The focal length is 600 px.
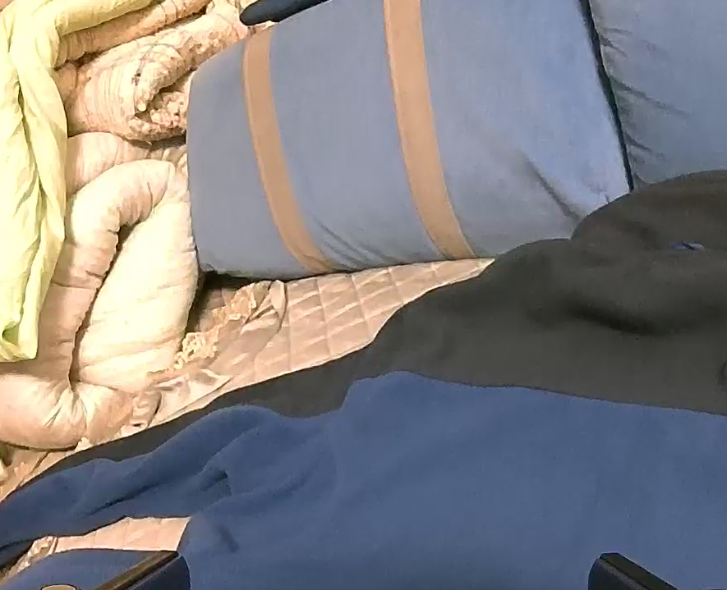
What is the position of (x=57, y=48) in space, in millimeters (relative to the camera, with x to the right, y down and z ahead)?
(-404, -346, 709)

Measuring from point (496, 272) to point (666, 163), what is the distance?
0.598 feet

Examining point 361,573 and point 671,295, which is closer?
point 361,573

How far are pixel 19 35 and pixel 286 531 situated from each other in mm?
719

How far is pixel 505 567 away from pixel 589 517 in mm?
49

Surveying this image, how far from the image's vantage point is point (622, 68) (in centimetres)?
46.1

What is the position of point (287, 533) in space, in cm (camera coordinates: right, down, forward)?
(-4.4, 13.5, 33.2)

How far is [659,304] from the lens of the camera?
1.141 feet

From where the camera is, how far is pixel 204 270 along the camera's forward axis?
0.827m

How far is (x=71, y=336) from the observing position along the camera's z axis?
2.224 feet

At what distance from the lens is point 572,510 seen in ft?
0.919

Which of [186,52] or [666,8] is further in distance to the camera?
[186,52]

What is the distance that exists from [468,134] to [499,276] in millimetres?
190

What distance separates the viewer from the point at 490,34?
0.535m

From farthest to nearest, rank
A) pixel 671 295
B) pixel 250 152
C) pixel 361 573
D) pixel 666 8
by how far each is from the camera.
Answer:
pixel 250 152 > pixel 666 8 > pixel 671 295 > pixel 361 573

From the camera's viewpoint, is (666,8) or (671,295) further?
(666,8)

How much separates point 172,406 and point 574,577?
20.53 inches

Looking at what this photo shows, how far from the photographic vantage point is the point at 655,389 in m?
0.323

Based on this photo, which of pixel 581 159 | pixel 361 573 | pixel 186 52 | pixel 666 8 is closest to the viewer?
pixel 361 573

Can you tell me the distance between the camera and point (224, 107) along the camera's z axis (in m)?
0.736

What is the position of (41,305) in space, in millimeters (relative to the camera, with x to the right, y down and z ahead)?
(-355, -1, 619)

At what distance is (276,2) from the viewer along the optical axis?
68.5 cm

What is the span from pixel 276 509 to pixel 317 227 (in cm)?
40.7
